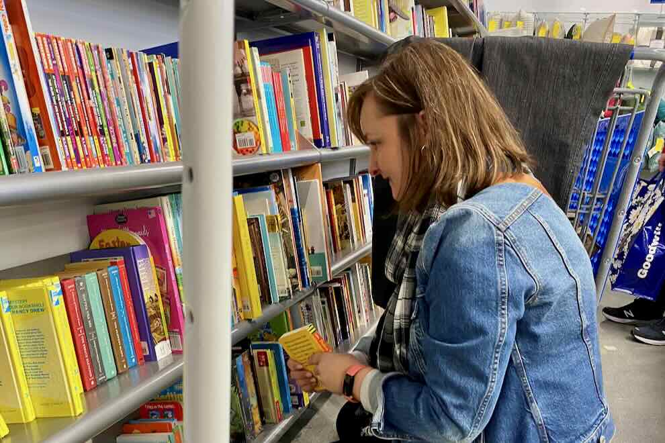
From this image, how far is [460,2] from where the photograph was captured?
9.40ft

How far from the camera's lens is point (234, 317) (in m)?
1.19

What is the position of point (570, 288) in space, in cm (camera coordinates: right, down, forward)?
(39, 11, 78)

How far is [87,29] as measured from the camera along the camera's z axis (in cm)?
118

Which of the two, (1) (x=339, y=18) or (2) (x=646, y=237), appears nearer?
(1) (x=339, y=18)

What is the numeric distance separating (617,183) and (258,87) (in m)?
1.19

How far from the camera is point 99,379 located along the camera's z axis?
2.91 ft

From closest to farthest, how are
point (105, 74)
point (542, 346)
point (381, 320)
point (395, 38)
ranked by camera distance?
1. point (542, 346)
2. point (105, 74)
3. point (381, 320)
4. point (395, 38)

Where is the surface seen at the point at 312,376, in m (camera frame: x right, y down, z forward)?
(-0.05, 0.36, 1.09)

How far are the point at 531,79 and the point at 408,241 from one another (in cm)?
62

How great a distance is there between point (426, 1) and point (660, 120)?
1837mm

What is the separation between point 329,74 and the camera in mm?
1625

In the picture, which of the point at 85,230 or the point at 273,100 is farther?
the point at 273,100

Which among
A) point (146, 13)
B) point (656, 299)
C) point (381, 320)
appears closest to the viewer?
point (381, 320)

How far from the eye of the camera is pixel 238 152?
1.27 meters

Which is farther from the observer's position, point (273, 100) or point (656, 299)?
point (656, 299)

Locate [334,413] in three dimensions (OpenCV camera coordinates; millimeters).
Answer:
(6, 739, 1834)

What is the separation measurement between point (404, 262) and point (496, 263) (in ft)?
0.88

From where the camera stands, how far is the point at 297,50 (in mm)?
1556

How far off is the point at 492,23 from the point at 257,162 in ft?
12.6

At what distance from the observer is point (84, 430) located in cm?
78

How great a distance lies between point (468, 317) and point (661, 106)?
304 cm

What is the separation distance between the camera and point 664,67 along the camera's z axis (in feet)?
4.26
